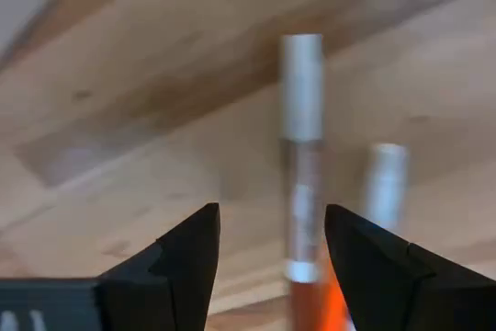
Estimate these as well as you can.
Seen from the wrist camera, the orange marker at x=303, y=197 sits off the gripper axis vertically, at 0.6 centimeters up.
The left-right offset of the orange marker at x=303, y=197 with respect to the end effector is 1.0 centimeters to the right.
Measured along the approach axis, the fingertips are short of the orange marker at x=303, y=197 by 0.8 centimeters.
